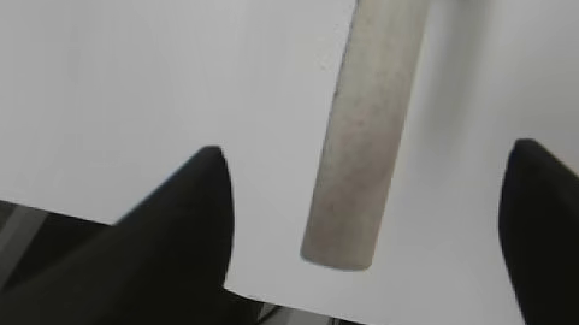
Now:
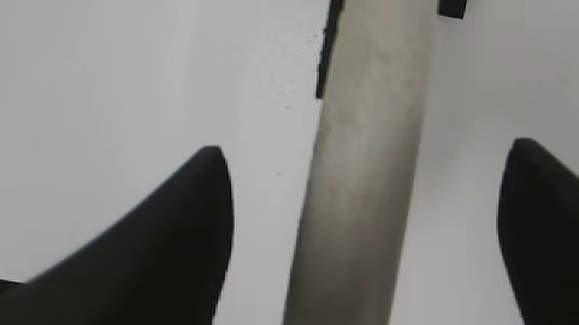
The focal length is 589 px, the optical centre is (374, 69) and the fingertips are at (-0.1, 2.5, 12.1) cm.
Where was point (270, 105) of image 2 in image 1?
[307, 68]
